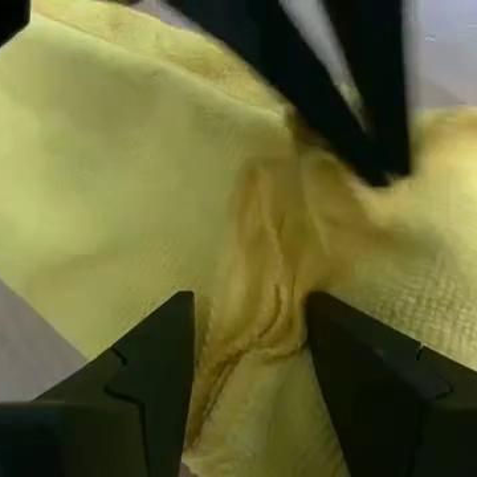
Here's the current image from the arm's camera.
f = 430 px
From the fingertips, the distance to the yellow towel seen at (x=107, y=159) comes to 7.8 centimetres.
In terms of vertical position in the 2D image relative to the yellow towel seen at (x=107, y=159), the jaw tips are further down.
